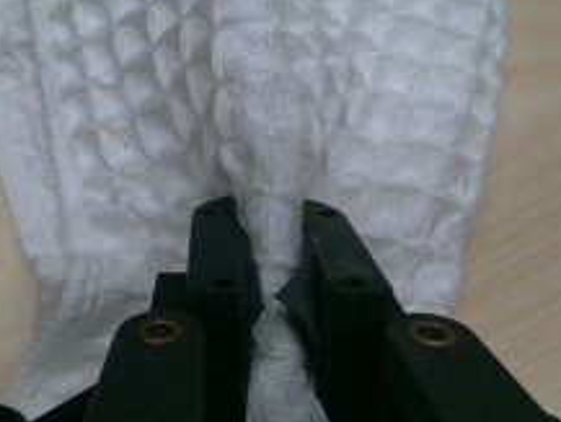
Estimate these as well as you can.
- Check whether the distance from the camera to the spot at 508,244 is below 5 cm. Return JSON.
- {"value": false}
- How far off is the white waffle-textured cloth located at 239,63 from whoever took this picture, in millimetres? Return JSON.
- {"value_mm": 117}
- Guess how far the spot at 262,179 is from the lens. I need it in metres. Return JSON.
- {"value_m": 0.098}
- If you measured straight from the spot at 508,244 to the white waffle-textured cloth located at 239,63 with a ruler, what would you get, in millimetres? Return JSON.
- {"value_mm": 72}
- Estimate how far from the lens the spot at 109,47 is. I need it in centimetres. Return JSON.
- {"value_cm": 13.9}
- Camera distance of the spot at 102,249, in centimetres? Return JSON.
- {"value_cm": 11.0}
